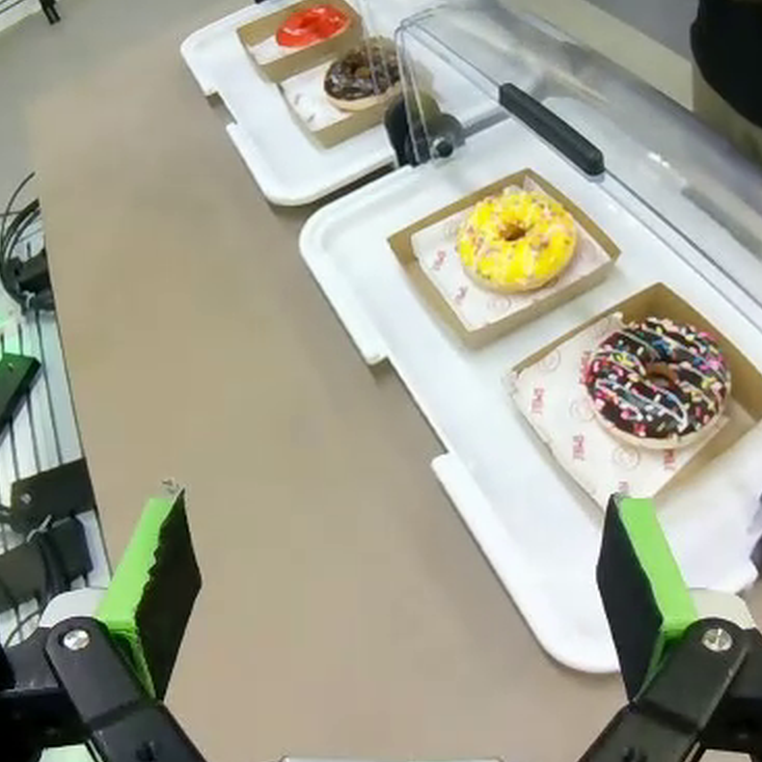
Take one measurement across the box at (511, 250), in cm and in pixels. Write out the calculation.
Real size ≈ 14.6 cm
Edges: (423, 299), (584, 211)
Apparent size = √((584 - 423)² + (299 - 211)²) = 183 px
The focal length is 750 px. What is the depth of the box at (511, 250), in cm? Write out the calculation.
Depth = focal length × real size / apparent size = 750 × 14.6 / 183 = 59.8 cm
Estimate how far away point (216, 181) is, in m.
0.781
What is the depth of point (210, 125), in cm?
86.1
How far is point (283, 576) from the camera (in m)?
0.481
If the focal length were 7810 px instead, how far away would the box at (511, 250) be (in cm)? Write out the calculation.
Depth = focal length × real size / apparent size = 7810 × 14.6 / 183 = 623.1 cm
